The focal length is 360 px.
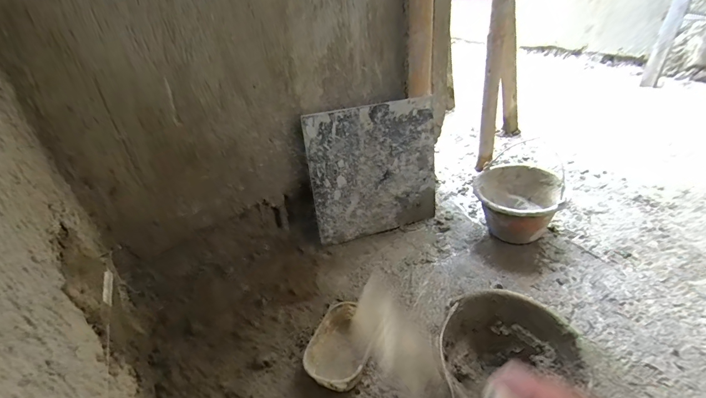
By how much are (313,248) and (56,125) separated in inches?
26.58

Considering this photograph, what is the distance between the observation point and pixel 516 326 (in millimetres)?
704

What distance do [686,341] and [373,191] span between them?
0.802 meters

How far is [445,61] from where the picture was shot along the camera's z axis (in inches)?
45.53

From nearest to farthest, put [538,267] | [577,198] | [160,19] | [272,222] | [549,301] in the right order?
[160,19], [549,301], [538,267], [272,222], [577,198]

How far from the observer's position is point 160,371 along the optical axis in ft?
2.550

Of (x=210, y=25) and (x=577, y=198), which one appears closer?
(x=210, y=25)

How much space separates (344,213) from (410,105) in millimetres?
371

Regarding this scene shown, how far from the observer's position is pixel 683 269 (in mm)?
954

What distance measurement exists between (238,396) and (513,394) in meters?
0.585

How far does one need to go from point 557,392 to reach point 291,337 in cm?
62.2

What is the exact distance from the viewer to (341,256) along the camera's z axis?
3.500ft

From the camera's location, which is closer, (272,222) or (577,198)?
(272,222)

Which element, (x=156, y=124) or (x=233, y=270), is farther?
(x=233, y=270)

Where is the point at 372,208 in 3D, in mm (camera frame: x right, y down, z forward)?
(61, 30, 1113)

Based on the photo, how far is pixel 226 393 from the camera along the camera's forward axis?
29.33 inches

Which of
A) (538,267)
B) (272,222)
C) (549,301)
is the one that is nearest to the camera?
(549,301)

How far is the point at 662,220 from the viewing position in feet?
3.725

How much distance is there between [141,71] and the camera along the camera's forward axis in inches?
29.42

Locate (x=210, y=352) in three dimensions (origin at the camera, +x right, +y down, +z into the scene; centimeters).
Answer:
(-33.1, 35.6, 83.1)

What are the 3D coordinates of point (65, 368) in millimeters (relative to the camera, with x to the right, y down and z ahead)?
(-348, 205, 433)

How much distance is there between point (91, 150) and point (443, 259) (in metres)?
0.903

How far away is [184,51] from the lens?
2.535 feet
